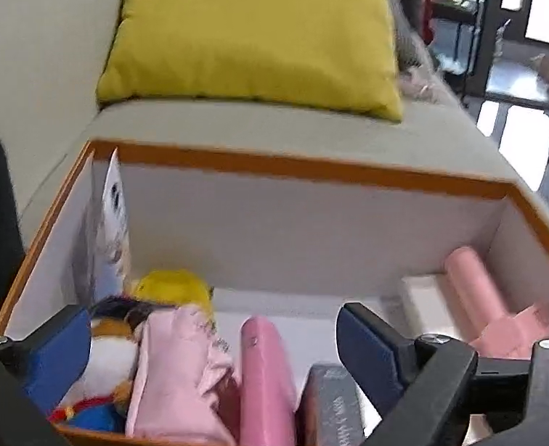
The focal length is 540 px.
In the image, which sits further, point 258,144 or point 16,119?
point 258,144

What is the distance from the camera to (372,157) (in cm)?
63.4

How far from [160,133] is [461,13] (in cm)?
176.7

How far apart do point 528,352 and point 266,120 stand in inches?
19.11

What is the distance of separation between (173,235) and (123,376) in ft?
0.453

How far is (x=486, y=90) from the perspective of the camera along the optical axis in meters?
2.416

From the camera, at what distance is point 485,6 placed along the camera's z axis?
2189mm

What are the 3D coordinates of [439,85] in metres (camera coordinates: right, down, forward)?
(0.363, -0.293, 1.117)

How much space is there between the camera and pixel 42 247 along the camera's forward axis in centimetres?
23.8

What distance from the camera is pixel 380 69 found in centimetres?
75.0

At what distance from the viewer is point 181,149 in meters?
0.323

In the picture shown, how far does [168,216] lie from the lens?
13.71 inches

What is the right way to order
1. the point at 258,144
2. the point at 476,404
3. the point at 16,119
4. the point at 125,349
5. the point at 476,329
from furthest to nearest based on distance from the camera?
the point at 258,144, the point at 16,119, the point at 476,329, the point at 125,349, the point at 476,404

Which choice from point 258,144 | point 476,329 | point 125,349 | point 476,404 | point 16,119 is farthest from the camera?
point 258,144

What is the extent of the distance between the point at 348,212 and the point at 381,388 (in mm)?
244

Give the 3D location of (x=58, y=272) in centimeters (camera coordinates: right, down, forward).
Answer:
(-11.1, 2.7, 26.4)

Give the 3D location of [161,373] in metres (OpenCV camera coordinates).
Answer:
(-0.046, 0.064, 0.218)

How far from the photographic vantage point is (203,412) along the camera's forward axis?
20.0cm

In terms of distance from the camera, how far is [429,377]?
3.48 inches

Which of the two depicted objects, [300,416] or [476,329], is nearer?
[300,416]

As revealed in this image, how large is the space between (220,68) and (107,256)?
0.485 metres

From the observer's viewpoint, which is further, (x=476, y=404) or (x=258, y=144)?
(x=258, y=144)

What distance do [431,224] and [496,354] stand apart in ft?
0.358
